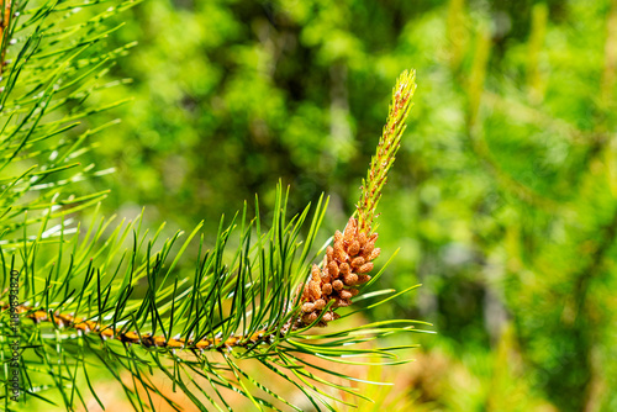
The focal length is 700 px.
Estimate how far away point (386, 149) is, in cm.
24.0
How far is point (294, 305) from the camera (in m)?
0.27
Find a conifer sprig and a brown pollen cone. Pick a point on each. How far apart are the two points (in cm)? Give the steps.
Conifer sprig: at (357, 231), depth: about 26.2 cm
Brown pollen cone: at (339, 274), depth: about 26.3 cm
Difference in the image plane: about 1.7 cm
Depth difference = 26.3 - 26.2 = 0.1 cm
Distance = sqrt(difference in the image plane^2 + depth difference^2) = sqrt(1.7^2 + 0.1^2) = 1.7 cm
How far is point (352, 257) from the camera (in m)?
0.26
